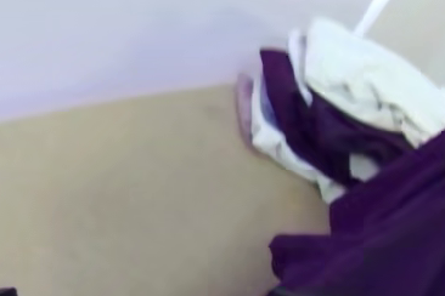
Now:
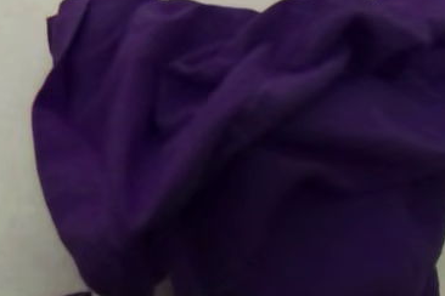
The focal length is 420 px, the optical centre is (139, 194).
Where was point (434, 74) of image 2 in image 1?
out of view
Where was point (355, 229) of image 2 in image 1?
out of view
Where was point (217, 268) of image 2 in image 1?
out of view
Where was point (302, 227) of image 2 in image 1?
out of view
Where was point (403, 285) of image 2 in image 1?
out of view
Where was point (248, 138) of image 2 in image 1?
out of view
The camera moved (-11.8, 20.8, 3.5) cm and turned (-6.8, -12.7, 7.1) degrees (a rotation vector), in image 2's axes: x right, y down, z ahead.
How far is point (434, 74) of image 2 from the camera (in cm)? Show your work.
Match in image 1: out of view, so can't triangulate
Estimated depth ≈ 13.9 cm
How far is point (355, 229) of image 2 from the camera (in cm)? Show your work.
Match in image 1: out of view, so can't triangulate
Estimated depth ≈ 13.0 cm
